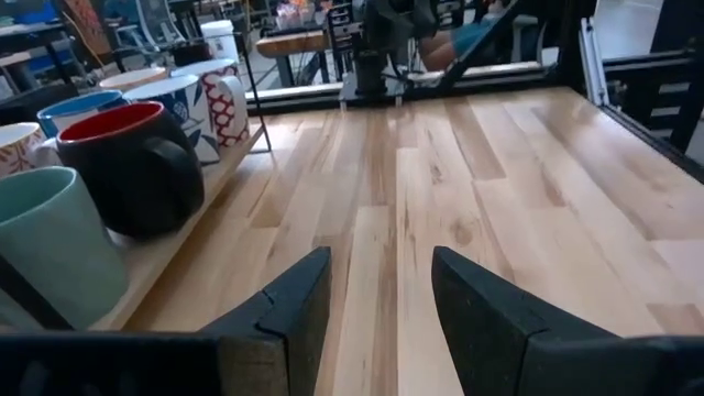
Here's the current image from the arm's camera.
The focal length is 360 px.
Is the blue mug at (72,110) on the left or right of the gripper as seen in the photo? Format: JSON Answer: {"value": "left"}
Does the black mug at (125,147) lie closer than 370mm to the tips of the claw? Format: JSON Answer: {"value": true}
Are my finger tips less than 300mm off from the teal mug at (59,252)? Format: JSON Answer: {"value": true}
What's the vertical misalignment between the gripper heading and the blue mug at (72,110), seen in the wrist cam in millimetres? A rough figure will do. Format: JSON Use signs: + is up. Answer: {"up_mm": 21}
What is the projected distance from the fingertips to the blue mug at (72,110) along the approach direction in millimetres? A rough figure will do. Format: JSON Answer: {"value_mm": 264}
